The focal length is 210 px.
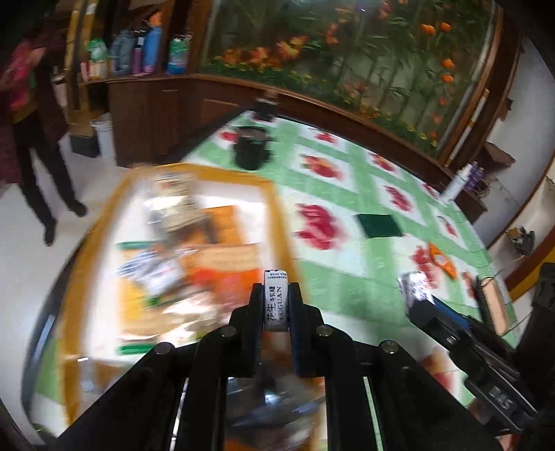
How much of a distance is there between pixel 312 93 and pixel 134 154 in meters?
1.33

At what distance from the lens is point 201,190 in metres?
0.26

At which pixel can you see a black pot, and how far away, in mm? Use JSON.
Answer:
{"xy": [251, 147], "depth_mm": 320}

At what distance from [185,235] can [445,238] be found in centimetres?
55.4

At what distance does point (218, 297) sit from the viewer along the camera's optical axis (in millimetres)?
152

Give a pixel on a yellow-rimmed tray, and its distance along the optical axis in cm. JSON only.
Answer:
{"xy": [267, 185], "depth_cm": 26.5}

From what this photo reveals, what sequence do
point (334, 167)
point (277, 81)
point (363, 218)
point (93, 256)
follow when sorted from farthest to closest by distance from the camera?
point (277, 81), point (334, 167), point (363, 218), point (93, 256)

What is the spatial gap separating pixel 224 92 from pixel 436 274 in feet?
4.43

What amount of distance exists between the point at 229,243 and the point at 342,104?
1275 millimetres

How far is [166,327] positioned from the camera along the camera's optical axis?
0.13 metres

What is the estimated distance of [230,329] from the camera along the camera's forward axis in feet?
0.26

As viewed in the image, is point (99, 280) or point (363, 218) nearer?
point (99, 280)

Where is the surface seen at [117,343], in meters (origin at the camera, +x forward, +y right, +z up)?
(0.124, -0.133, -0.092)

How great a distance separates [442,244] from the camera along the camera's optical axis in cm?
38.5

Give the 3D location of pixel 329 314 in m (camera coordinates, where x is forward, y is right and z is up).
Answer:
(0.213, 0.057, -0.087)

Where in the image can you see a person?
[31,132]

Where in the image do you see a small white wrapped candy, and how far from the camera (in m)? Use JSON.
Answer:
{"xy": [275, 301], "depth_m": 0.112}

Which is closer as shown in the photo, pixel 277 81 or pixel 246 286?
pixel 246 286

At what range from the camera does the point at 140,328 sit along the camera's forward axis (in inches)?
5.08

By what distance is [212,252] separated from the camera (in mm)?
175

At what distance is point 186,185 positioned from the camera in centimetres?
18.9

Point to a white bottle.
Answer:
(457,180)
